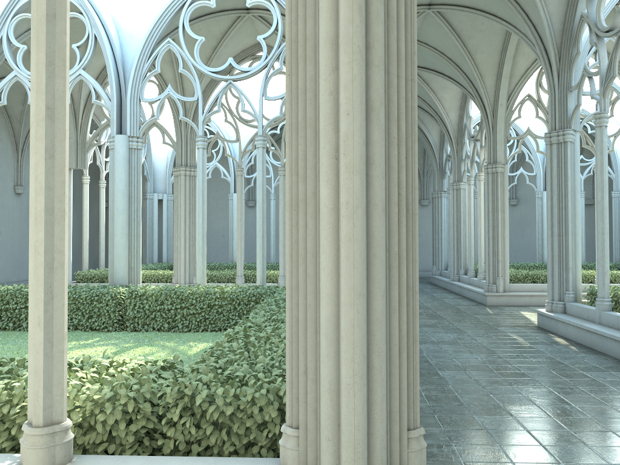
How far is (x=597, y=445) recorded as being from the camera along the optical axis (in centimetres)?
468

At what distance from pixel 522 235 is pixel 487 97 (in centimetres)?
1459

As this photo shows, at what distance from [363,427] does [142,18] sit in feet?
41.1

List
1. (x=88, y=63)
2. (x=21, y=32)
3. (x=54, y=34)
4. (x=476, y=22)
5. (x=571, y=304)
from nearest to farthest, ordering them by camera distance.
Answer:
(x=54, y=34) → (x=571, y=304) → (x=88, y=63) → (x=21, y=32) → (x=476, y=22)

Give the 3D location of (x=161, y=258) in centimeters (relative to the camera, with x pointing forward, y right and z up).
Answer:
(2486, -685, -122)

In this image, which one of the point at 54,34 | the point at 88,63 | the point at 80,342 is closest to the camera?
the point at 54,34

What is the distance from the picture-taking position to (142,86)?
11513mm

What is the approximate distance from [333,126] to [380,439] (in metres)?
1.56

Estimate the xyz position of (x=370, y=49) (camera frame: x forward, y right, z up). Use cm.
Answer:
(266, 30, 90)

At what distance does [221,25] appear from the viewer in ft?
47.1

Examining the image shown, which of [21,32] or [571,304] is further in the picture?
[21,32]

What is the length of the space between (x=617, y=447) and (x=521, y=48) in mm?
12545

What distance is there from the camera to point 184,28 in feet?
41.3

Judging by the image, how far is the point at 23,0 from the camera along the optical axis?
11.6 metres

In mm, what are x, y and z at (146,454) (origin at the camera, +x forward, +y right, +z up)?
(3225, -980, -1333)

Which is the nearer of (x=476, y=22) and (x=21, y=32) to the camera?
(x=21, y=32)

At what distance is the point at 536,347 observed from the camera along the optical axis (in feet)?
30.0

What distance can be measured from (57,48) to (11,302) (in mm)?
9084

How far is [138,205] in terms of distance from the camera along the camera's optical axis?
37.7 ft

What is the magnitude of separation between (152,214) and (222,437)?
22.0 m

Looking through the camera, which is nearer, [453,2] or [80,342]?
[80,342]

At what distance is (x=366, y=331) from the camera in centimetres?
258

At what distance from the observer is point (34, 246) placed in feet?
9.40
